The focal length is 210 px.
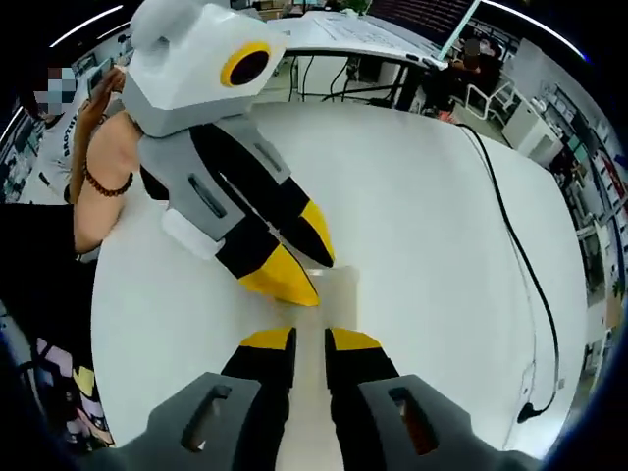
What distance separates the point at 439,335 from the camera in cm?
14.7

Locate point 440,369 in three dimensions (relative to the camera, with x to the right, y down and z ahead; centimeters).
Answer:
(11.7, 12.4, 13.3)

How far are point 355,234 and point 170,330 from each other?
192mm

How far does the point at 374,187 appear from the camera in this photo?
20.5 cm

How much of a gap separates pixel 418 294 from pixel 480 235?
0.125 meters

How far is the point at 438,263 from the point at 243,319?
0.184 meters

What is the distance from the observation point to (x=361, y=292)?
6.38 inches

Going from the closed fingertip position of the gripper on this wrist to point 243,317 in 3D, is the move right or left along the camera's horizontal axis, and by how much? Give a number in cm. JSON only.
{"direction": "left", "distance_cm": 6.6}

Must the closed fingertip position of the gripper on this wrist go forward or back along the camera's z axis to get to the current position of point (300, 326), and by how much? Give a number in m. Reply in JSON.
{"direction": "forward", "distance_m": 0.022}

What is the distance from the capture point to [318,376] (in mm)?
133

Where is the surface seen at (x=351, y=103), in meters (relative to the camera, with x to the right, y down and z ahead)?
(0.061, -0.206, 0.273)

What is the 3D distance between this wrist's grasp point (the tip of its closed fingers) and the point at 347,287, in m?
0.041

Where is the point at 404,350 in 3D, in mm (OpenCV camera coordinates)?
(78, 98, 142)

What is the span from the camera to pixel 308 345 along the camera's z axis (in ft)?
0.470

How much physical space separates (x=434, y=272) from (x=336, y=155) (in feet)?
0.532

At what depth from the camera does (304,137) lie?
0.232 metres

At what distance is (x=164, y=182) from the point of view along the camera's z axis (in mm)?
71

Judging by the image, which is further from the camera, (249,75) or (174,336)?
(174,336)

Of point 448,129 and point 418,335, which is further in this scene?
point 448,129

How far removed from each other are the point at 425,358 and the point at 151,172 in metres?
0.229

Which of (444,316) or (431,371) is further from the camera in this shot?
(444,316)

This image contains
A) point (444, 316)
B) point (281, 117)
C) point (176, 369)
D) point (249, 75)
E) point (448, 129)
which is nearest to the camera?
point (249, 75)

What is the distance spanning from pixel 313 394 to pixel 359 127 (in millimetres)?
303

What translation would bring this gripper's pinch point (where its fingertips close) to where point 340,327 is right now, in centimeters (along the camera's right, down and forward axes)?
(1.1, 1.7, 2.3)

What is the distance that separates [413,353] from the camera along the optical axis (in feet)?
0.463

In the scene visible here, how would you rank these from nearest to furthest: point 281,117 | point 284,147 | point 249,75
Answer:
point 249,75
point 284,147
point 281,117

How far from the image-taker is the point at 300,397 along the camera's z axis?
0.125m
